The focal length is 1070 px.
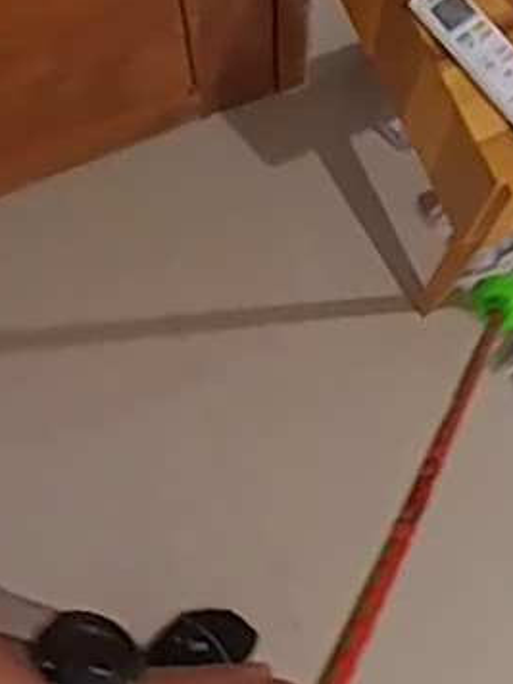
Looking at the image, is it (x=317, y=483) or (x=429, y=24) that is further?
(x=317, y=483)

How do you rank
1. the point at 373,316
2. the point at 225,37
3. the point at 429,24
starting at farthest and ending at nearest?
the point at 373,316
the point at 225,37
the point at 429,24

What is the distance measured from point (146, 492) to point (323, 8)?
29.12 inches

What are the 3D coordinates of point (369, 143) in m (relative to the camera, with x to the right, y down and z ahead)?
(0.167, -0.293, 1.561)

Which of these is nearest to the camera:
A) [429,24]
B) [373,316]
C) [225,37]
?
[429,24]

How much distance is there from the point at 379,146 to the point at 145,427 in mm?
535

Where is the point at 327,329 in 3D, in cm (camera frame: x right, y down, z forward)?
(10.2, -1.9, 154.4)

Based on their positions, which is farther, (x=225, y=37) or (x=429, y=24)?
(x=225, y=37)

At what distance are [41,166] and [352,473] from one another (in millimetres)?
620

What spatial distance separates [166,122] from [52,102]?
21.3 cm

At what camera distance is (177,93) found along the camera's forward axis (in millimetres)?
1488

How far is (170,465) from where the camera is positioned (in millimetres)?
1579

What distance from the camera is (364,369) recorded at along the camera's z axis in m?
1.55

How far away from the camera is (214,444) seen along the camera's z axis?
1.57 metres

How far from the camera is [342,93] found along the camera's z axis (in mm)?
1550

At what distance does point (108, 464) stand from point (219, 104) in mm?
549

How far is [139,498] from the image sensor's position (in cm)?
157.5

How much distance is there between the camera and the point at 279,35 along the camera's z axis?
1.44 meters

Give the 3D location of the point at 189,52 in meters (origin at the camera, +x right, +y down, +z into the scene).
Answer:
(-0.090, -0.385, 1.403)

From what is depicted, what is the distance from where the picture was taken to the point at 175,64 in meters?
1.42

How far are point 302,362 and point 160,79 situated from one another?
0.45 meters

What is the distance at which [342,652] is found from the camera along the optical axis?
29.15 inches
